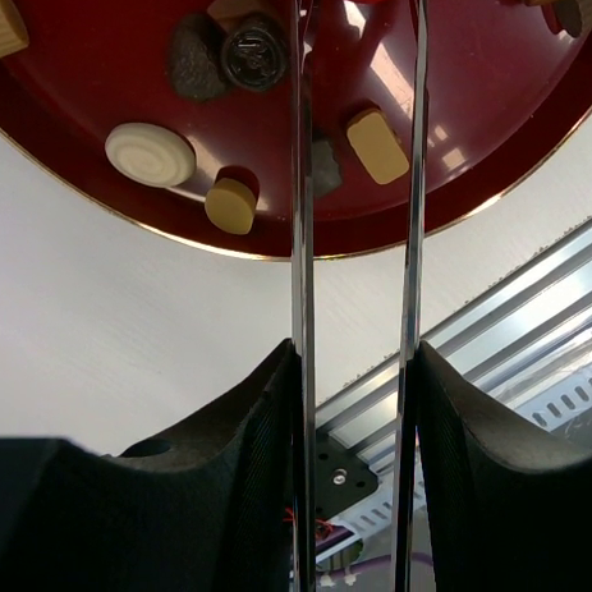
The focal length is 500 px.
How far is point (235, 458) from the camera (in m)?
0.069
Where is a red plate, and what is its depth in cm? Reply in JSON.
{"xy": [513, 86], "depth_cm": 23.3}
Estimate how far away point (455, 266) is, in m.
0.284
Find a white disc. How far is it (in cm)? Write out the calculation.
Pixel: (150, 154)
Edge pixels: (141, 183), (159, 127)
Apparent size = sqrt((159 - 141)**2 + (183 - 127)**2) = 59 px
Real size ~ 2.6 cm
Distance from the camera = focal length * real size / apparent size = 500 * 2.6 / 59 = 22.0 cm
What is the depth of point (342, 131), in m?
0.234
